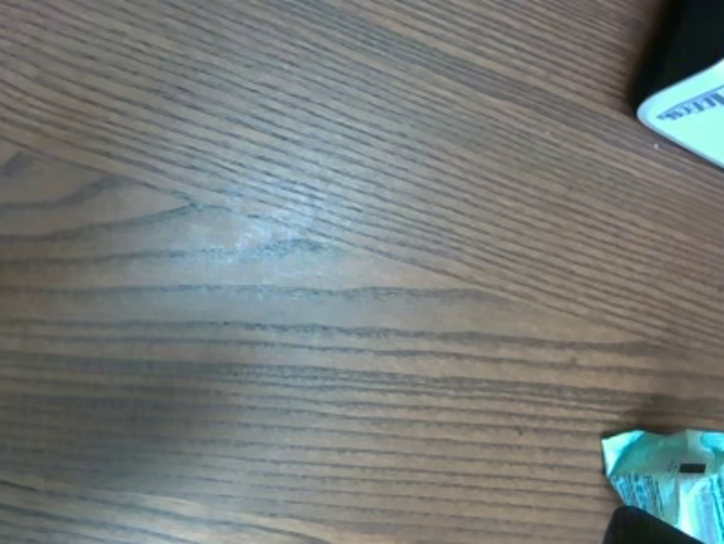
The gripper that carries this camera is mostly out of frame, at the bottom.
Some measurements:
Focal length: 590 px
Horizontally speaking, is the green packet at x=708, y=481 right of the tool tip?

Yes

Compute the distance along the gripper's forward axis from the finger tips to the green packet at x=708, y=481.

4.8 inches

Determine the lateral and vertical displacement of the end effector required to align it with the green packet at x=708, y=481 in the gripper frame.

7.0 inches to the right, then 3.6 inches down

